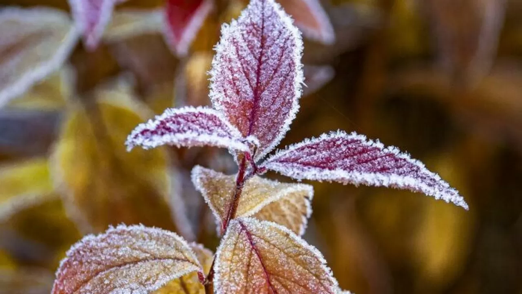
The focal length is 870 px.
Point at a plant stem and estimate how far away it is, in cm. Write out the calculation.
Location: (228, 217)
Opposite edges: (206, 293), (246, 156)
Size in pixels = √((246 − 206)² + (293 − 156)²) = 143 px
Physical size ≈ 3.7 cm
Depth = focal length × physical size / size in pixels = 870 × 3.7 / 143 = 22.5 cm
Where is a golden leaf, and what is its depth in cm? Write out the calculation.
Location: (125, 261)
Opposite edges: (56, 273), (192, 252)
Size in pixels = √((192 − 56)² + (273 − 252)²) = 138 px
Physical size ≈ 3.6 cm
Depth = focal length × physical size / size in pixels = 870 × 3.6 / 138 = 22.7 cm
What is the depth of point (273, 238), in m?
0.223
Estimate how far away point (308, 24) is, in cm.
33.9
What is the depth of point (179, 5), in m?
0.336
